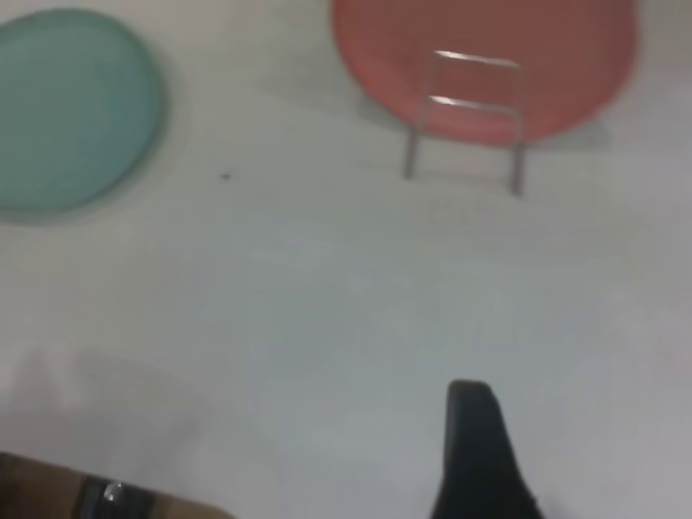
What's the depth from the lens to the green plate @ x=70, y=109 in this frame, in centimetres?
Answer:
approx. 57.3 cm
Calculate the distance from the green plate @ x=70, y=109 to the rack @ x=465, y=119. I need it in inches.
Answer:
approx. 13.2 in
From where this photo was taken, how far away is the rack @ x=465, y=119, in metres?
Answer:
approx. 0.516 m
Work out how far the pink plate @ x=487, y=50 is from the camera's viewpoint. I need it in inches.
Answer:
approx. 20.7 in
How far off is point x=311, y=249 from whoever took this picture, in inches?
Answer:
approx. 20.1 in
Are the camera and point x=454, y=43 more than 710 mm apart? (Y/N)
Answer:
N
